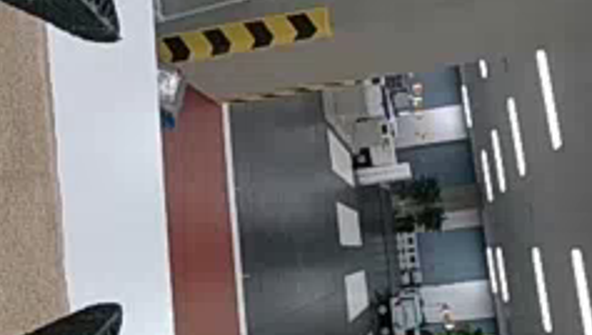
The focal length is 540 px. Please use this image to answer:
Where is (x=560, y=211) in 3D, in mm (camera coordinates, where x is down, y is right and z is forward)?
(534, 3235, 6395)

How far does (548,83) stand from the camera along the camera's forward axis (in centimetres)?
607.1

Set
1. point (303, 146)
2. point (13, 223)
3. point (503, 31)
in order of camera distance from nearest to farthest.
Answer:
point (13, 223), point (503, 31), point (303, 146)

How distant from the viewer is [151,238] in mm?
576

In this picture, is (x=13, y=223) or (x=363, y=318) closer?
(x=13, y=223)

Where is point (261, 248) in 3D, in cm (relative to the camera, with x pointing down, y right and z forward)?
(56.0, -23.3, 376.8)

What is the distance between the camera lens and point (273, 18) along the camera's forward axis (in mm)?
2297

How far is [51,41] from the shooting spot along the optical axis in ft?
1.555

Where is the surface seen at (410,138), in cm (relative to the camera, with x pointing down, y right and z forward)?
(-59.5, 239.6, 1112.8)

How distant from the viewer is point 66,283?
1.467 ft

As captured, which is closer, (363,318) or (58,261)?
(58,261)

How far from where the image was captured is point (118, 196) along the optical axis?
0.532m

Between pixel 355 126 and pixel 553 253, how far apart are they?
356.4 cm

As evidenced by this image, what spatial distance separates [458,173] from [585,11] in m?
8.702

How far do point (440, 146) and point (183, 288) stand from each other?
357.74 inches

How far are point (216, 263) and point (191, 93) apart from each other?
93.1cm

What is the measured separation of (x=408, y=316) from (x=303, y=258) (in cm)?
516.8

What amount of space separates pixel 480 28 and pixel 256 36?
1.008m

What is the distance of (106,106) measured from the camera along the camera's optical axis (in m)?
0.536

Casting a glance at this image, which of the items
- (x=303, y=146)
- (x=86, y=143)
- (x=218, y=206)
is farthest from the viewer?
(x=303, y=146)

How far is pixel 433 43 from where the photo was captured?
2523 millimetres

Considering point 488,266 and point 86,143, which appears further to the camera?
point 488,266

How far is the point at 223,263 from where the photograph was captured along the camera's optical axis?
311.4cm
